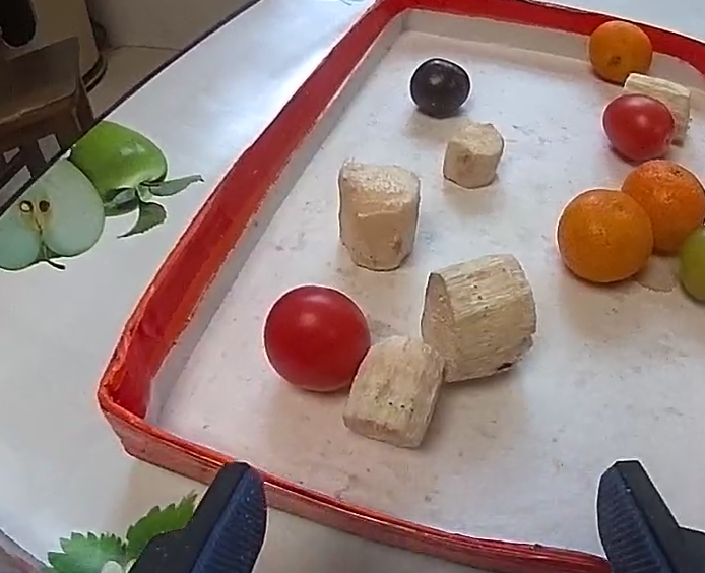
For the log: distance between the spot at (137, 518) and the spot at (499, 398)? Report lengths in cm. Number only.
11.7

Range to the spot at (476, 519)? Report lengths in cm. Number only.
16.4

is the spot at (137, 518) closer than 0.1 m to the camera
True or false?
False.

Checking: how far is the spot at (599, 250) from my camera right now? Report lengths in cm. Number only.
20.2

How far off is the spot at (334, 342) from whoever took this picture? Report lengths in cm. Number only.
17.7

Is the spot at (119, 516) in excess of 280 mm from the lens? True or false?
False.

